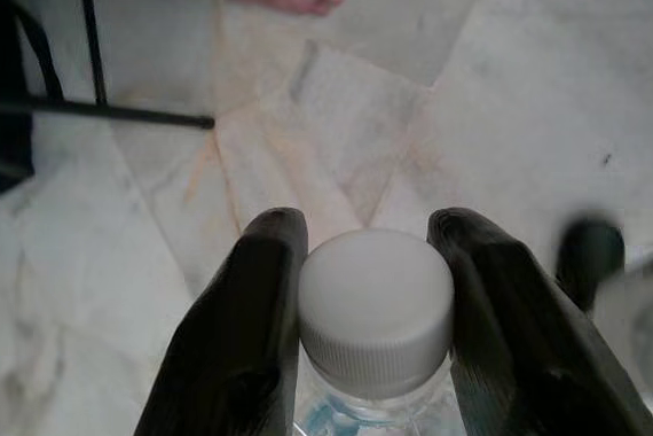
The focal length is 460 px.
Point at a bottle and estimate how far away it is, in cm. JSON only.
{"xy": [375, 396], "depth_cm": 7.6}
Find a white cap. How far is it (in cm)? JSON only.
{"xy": [375, 290], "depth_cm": 7.8}
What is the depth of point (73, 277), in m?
0.872
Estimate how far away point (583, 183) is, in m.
0.577
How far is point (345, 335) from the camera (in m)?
0.072
